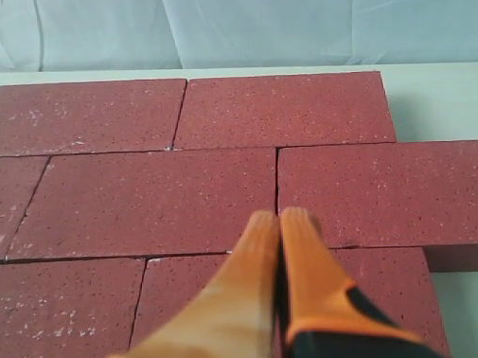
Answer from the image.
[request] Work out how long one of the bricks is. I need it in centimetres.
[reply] It comes to about 24cm.
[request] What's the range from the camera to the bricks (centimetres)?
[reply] I'd say 45cm.
